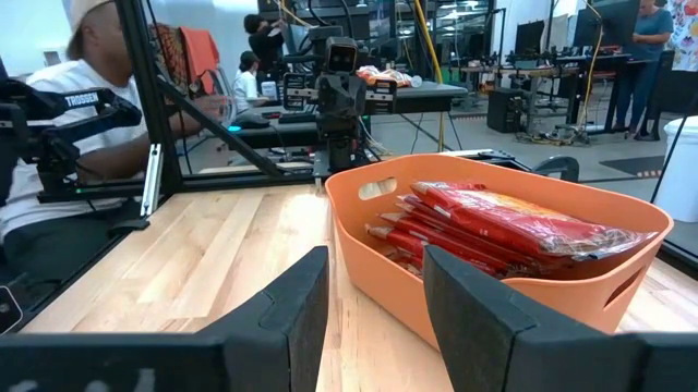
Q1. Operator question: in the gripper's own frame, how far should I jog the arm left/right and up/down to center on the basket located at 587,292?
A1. Right by 0.129m, down by 0.067m

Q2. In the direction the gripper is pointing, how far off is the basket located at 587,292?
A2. 0.075m

